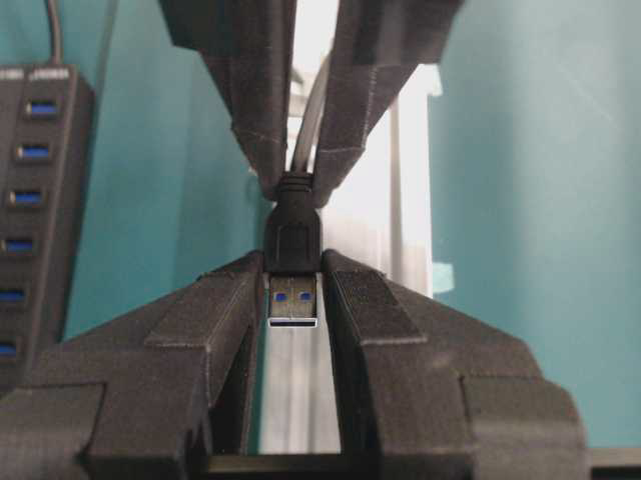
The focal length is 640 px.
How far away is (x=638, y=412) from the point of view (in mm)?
240

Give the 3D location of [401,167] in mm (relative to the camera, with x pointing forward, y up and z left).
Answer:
(263, 29, -38)

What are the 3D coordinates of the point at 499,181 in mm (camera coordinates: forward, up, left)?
(272, 24, -82)

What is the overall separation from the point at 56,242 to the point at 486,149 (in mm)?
184

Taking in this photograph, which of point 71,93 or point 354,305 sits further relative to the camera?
point 71,93

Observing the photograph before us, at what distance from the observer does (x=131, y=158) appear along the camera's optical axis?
0.28m

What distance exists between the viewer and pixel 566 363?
0.25 m

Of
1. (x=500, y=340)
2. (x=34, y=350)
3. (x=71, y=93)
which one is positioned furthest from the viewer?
(x=71, y=93)

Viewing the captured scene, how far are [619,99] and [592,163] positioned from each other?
0.04m

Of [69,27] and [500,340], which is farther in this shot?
[69,27]

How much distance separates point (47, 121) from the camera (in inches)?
10.54

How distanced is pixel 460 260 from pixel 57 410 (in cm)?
20.9

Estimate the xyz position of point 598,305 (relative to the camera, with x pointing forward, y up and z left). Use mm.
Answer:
(253, -27, -116)

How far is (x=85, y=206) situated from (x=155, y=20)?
9.8 cm

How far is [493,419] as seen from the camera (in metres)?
0.07

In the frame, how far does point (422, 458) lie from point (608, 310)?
215 mm

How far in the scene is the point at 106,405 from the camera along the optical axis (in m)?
0.07

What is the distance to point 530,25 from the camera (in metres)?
0.30

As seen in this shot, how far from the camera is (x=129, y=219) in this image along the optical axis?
0.887ft

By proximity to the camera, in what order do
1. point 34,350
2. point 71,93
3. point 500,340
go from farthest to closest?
point 71,93 → point 34,350 → point 500,340

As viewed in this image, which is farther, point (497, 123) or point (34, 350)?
point (497, 123)

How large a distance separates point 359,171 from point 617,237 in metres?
0.11

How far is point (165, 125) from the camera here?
285mm
